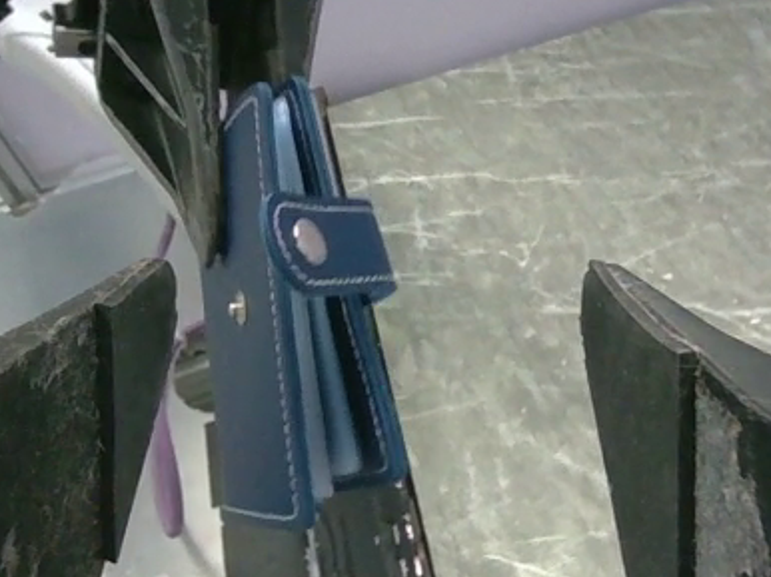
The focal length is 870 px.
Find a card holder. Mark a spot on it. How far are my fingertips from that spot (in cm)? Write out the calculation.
Where the fingertips would meet: at (377, 282), depth ≈ 14.9 cm
Card holder: at (298, 278), depth ≈ 19.3 cm
Forward = object depth − fingertip depth = 19.3 − 14.9 = 4.4 cm
Right of the fingertips ≈ -1.9 cm
Down from the fingertips ≈ 0.5 cm
Total distance = √(forward² + right² + down²) = √(4.4² + (-1.9)² + 0.5²) = 4.8 cm
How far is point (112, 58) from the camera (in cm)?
26.4
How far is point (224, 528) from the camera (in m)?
0.544
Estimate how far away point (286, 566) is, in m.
0.519
